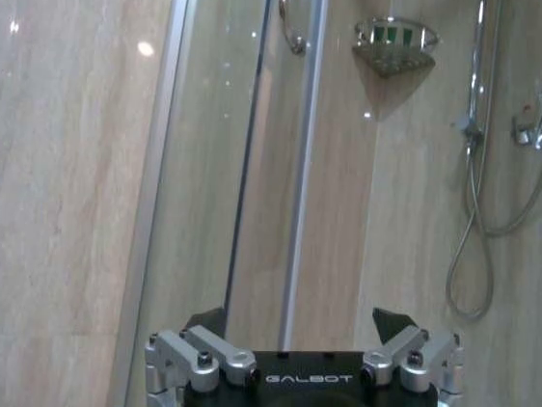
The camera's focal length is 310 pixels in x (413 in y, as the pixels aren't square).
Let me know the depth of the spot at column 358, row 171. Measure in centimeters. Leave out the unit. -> 119.9
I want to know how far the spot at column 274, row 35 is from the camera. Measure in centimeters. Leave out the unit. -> 45.1
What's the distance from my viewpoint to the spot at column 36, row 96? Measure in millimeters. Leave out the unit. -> 616
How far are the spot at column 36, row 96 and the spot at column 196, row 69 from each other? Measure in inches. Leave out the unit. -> 12.8
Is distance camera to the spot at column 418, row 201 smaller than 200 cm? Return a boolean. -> True
